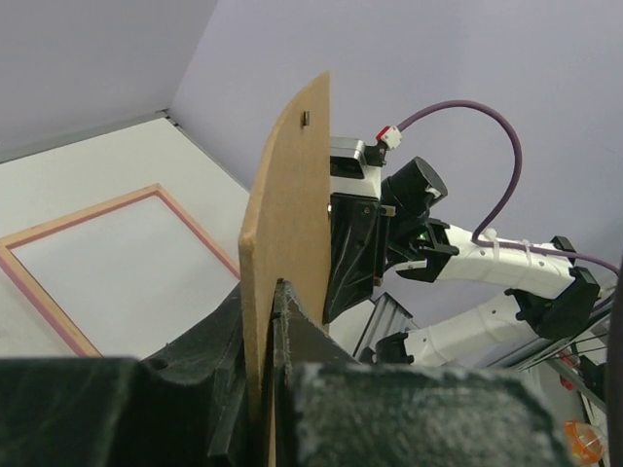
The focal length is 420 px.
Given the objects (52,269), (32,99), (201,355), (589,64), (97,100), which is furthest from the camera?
(97,100)

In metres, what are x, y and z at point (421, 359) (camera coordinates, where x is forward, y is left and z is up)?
(0.704, -0.181, -0.208)

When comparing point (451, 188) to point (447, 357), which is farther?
point (451, 188)

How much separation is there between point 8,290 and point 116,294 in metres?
0.15

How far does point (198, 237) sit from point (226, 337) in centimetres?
76.7

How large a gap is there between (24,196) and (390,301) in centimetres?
82.1

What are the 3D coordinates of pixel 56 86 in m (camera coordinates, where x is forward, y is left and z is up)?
(0.709, 0.448, 0.260)

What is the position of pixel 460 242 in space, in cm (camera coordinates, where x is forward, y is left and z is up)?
(54.4, -18.7, -1.2)

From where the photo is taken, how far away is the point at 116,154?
0.85 meters

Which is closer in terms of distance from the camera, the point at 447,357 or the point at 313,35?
the point at 447,357

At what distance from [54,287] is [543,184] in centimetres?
88.0

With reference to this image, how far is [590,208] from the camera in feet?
2.72

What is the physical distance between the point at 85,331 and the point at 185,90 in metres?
0.69

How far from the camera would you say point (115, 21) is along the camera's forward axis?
2.345ft

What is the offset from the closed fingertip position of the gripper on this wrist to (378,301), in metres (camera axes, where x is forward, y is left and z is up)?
(0.898, -0.177, -0.148)

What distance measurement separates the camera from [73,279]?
61.9 cm

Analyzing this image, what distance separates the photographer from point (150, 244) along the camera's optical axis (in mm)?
750

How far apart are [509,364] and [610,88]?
1.957 feet

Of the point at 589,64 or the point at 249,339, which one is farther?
the point at 589,64

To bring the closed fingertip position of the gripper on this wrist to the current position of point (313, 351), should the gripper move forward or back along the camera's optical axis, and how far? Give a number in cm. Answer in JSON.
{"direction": "back", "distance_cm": 6.6}

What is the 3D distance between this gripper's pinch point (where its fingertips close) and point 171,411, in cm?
10.9

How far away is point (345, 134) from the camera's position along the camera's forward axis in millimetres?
946

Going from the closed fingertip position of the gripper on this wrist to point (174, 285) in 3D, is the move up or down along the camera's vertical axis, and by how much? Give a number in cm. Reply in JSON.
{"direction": "down", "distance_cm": 7.3}

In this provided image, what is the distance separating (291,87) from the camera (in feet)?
3.11

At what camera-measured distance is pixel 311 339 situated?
89 millimetres

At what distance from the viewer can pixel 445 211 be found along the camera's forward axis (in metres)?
0.93

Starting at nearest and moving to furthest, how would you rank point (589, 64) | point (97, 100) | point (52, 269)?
point (52, 269)
point (589, 64)
point (97, 100)
